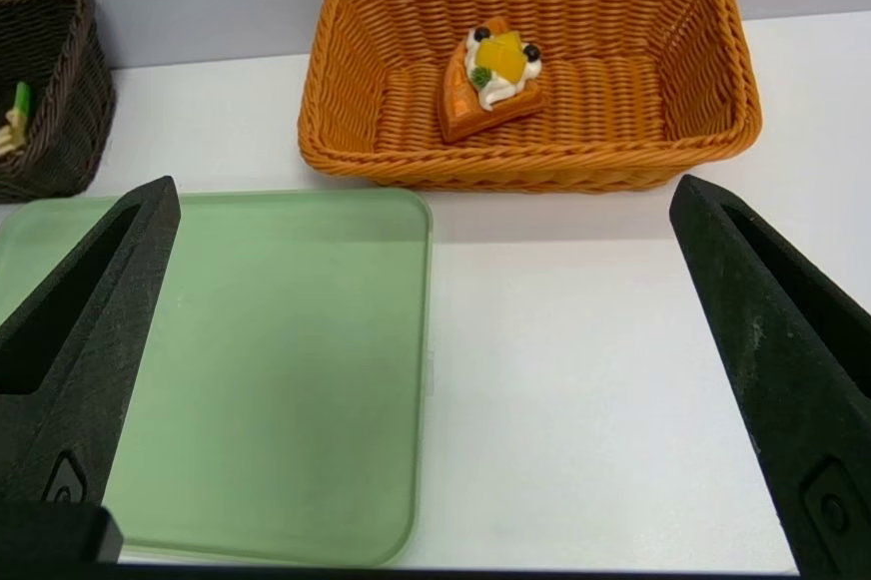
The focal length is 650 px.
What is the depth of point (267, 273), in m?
0.500
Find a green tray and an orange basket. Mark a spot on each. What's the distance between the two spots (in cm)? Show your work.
Green tray: at (271, 359), depth: about 46.2 cm
Orange basket: at (722, 40), depth: about 42.7 cm
Gap in the image plane: about 37.5 cm
Depth gap = 46.2 - 42.7 = 3.5 cm
Distance = sqrt(gap in the image plane^2 + depth gap^2) = sqrt(37.5^2 + 3.5^2) = 37.7 cm
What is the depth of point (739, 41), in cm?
41.7
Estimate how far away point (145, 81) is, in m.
0.644
